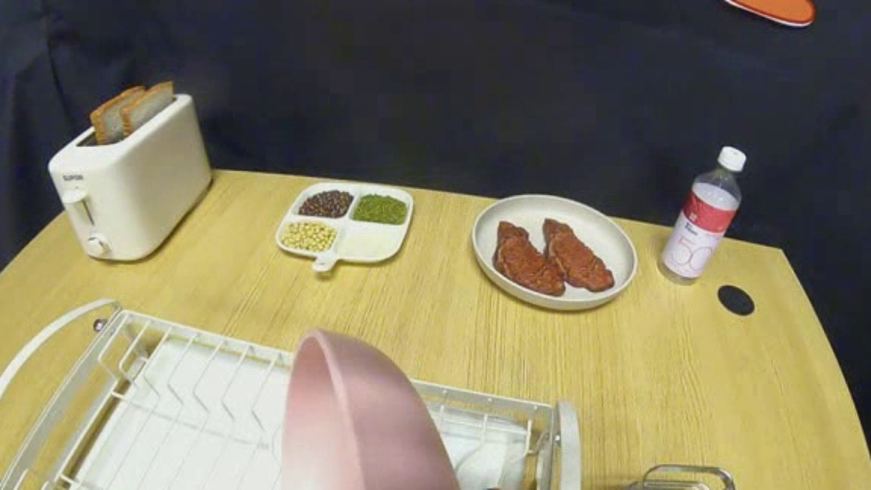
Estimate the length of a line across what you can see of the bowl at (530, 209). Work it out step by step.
Actual size ~ 19.7 cm
Opposite edges: (473, 226), (631, 278)
Apparent size = sqrt((631 - 473)**2 + (278 - 226)**2) = 166 px
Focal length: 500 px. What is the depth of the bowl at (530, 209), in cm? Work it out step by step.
Depth = focal length * actual size / apparent size = 500 * 19.7 / 166 = 59.3 cm
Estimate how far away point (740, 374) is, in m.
0.448
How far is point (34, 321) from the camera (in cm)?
43.9
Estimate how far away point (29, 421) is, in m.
0.346
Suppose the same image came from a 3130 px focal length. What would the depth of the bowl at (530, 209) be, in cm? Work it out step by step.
Depth = focal length * actual size / apparent size = 3130 * 19.7 / 166 = 371.5 cm
